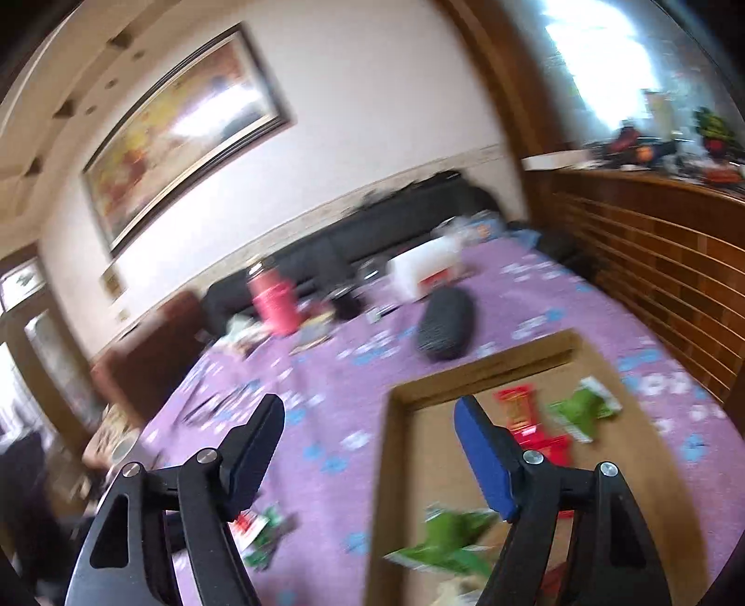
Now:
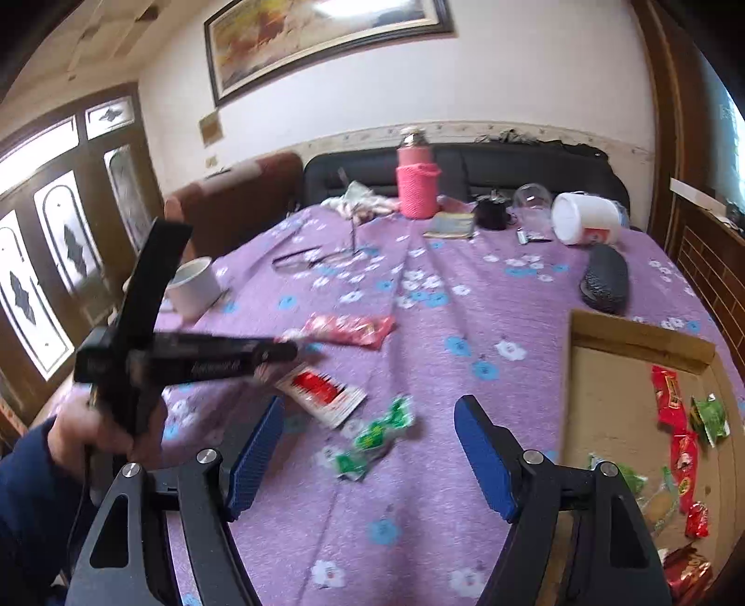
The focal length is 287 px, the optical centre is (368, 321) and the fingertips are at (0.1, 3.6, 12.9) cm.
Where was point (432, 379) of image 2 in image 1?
[299, 484]
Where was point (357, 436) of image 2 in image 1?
[259, 539]
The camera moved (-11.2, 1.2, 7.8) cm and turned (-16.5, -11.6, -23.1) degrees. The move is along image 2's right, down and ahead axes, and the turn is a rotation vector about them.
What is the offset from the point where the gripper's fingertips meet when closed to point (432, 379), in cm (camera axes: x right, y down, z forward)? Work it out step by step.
In image 1: (299, 484)
Lens distortion: too large to triangulate
Depth ≈ 22.4 cm
Right of the camera ≈ 5.2 cm
Down from the camera ≈ 4.6 cm
Offset = (right, down, depth) - fingertips = (5.2, 4.6, 22.4) - (0.1, 3.6, 12.9) = (5.1, 1.0, 9.5) cm
Between the fingers? no
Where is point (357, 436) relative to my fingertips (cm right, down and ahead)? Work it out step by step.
In image 1: (259, 539)
Lens distortion: too large to triangulate
Depth ≈ 19.4 cm
Right of the camera ≈ -0.7 cm
Down from the camera ≈ 8.2 cm
Offset = (right, down, depth) - fingertips = (-0.7, 8.2, 19.4) - (0.1, 3.6, 12.9) = (-0.8, 4.6, 6.5) cm
Between the fingers? no
